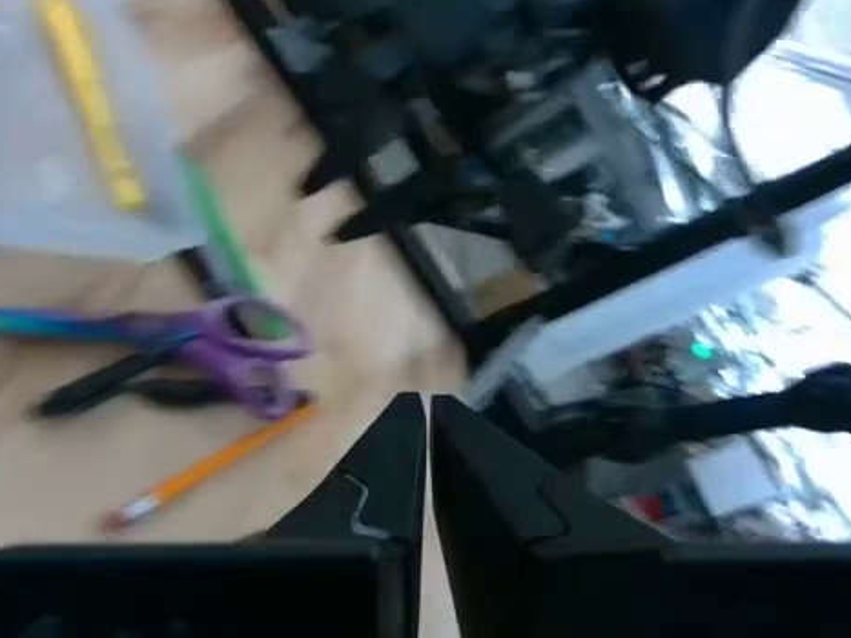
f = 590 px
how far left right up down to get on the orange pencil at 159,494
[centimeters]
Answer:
Left by 10.2 cm, down by 10.2 cm.
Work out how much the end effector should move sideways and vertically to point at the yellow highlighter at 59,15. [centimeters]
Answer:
Left by 19.1 cm, up by 10.3 cm.
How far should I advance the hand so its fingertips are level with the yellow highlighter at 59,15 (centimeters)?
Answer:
Around 27.6 cm.
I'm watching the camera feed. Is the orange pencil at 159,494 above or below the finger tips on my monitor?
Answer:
Below.
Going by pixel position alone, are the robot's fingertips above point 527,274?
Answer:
No.
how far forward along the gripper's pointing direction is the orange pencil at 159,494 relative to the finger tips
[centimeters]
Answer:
Around 11.3 cm.
